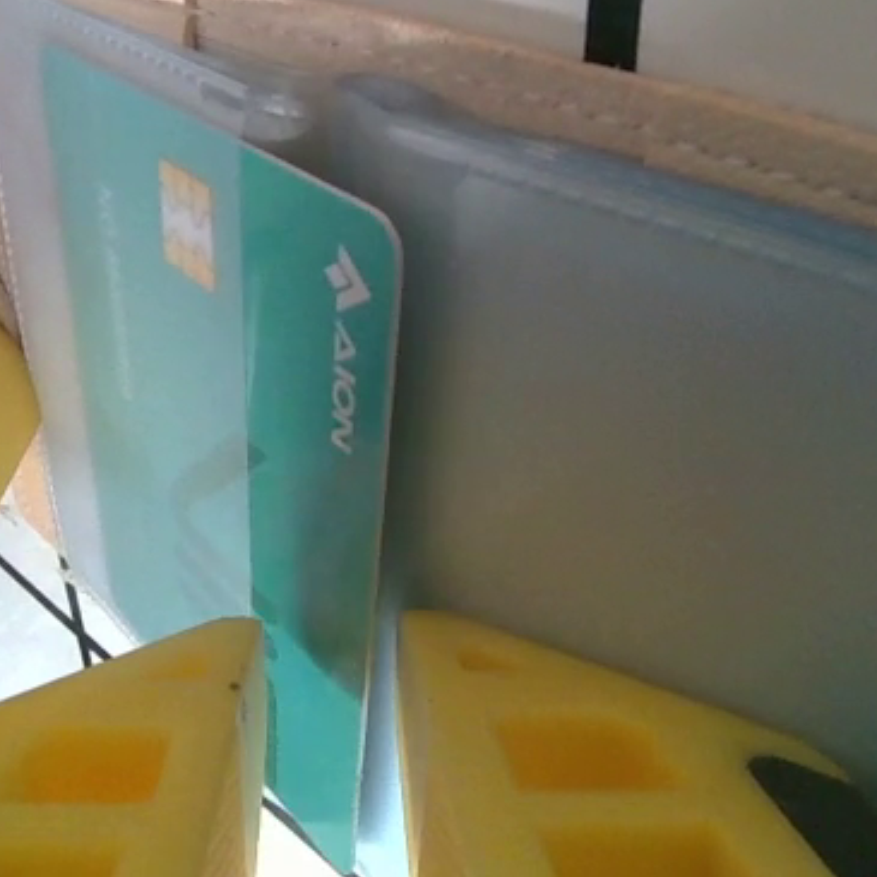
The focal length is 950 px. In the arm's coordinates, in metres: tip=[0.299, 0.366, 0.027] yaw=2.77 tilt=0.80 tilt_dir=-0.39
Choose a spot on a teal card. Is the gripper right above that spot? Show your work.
Teal card: pixel (267, 378)
Spot straight below the gripper: (354, 646)
Offset right in the image ≈ -0.011 m
Offset up in the image ≈ 0.027 m
Image right, in the arm's axes = (cos(yaw), sin(yaw)) = (cos(2.77), sin(2.77)) = (-0.932, 0.363)
Image up, in the arm's axes = (-sin(yaw), cos(yaw)) = (-0.363, -0.932)
Move = offset right · image right + offset up · image up = -0.011 · (-0.932, 0.363) + 0.027 · (-0.363, -0.932) = (0.000, -0.029) m
Goal = tip + move = (0.299, 0.366) + (0.000, -0.029) = (0.299, 0.337) m
Distance to move = √(0.000² + (-0.029)²) = 0.029 m
Lined up (within 0.02 m)? 0.029 ≥ 0.02, so no
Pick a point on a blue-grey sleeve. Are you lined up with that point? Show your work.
Blue-grey sleeve: pixel (746, 450)
Spot straight below the gripper: (354, 646)
Offset right in the image ≈ 0.031 m
Offset up in the image ≈ 0.037 m
Image right, in the arm's axes = (cos(yaw), sin(yaw)) = (cos(2.77), sin(2.77)) = (-0.932, 0.363)
Image up, in the arm's axes = (-sin(yaw), cos(yaw)) = (-0.363, -0.932)
Move = offset right · image right + offset up · image up = 0.031 · (-0.932, 0.363) + 0.037 · (-0.363, -0.932) = (-0.042, -0.023) m
Goal = tip + move = (0.299, 0.366) + (-0.042, -0.023) = (0.257, 0.343) m
Distance to move = √((-0.042)² + (-0.023)²) = 0.048 m
Lined up (within 0.02 m)? 0.048 ≥ 0.02, so no
